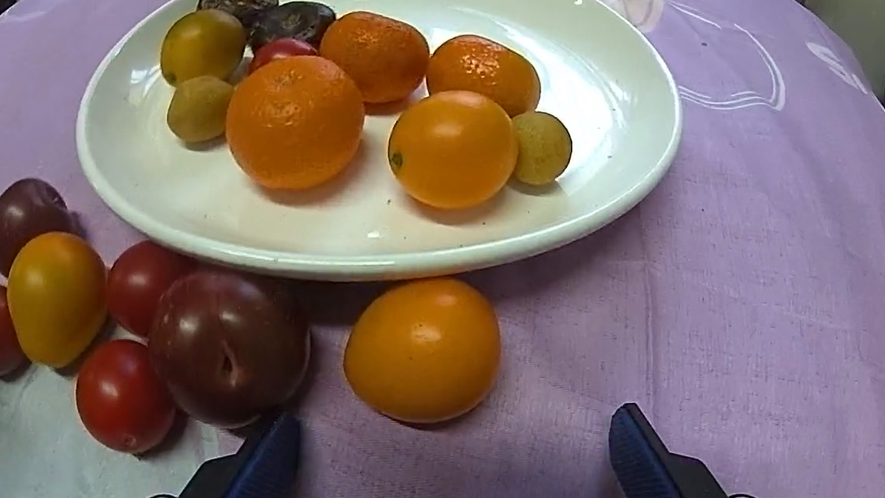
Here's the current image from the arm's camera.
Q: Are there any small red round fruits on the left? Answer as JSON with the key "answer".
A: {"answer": "yes"}
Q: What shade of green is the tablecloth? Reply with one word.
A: Purple
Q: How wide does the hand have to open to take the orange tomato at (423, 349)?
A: 38 millimetres or so.
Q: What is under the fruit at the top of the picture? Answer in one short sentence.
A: It is a white oval plate.
